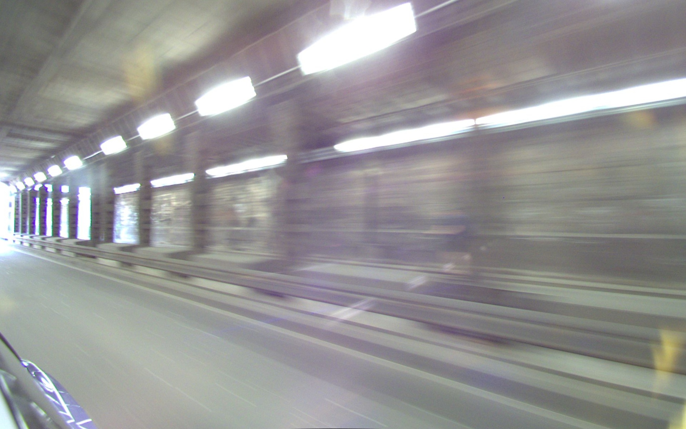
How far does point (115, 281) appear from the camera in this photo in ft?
32.1

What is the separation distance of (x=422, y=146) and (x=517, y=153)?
2775 millimetres

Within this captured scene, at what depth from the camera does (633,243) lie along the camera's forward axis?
7.93 metres

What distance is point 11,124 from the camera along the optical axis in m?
11.7

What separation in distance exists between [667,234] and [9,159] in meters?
26.1

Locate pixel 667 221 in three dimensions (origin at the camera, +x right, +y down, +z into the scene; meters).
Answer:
(7.05, 0.18, 7.63)

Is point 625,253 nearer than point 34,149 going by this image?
Yes

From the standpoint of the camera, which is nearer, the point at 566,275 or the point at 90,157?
the point at 566,275

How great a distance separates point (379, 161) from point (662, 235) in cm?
773

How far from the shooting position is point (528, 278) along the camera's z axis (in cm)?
929

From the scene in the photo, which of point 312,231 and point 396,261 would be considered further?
point 312,231

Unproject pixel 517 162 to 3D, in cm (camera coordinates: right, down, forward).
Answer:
(484, -134, 959)

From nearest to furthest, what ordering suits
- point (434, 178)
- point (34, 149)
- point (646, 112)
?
point (646, 112)
point (434, 178)
point (34, 149)

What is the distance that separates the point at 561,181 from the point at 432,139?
3657mm

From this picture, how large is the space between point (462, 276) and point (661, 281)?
405 centimetres

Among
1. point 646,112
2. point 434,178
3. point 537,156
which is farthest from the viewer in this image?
point 434,178

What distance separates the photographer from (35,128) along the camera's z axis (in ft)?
40.1

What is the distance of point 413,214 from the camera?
11.6m

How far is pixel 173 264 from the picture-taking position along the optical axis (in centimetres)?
825

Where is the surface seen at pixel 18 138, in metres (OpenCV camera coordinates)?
(-12.15, -2.75, 13.57)

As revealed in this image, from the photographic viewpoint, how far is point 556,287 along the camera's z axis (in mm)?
8441

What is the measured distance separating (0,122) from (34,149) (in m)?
4.71

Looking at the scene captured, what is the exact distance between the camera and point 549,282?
8.72 metres
